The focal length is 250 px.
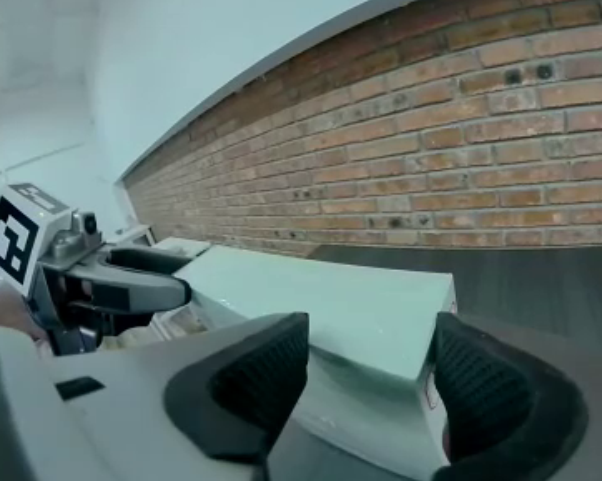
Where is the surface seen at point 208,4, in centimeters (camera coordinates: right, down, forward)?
(-38.9, -78.9, 66.2)

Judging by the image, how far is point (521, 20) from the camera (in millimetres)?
256

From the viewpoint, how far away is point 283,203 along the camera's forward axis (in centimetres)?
107.7

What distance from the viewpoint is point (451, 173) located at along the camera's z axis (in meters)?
0.549

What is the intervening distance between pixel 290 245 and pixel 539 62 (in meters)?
1.127

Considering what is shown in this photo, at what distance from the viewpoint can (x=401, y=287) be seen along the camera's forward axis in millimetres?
106

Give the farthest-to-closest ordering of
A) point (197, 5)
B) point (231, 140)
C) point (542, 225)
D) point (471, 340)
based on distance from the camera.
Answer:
point (231, 140), point (197, 5), point (542, 225), point (471, 340)

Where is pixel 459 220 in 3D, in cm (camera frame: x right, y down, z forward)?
(43.1, -4.2, 59.5)

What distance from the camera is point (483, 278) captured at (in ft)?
1.641

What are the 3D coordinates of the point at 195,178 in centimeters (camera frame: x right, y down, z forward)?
(-68.1, -36.6, 158.2)

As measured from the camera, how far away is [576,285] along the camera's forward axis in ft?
1.086

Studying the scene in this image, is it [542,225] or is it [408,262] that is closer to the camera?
[542,225]

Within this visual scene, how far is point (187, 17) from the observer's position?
772 mm

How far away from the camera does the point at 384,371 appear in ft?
0.284

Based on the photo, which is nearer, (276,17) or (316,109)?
(276,17)

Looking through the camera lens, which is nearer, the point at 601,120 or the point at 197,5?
the point at 601,120

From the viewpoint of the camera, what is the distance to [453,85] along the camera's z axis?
0.436 metres

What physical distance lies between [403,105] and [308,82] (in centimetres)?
33.4

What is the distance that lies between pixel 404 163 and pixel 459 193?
0.575 feet

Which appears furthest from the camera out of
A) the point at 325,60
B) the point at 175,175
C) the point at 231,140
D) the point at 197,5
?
the point at 175,175

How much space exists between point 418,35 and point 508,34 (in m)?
0.217

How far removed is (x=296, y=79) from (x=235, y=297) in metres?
0.799

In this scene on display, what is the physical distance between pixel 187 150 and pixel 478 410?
5.701ft
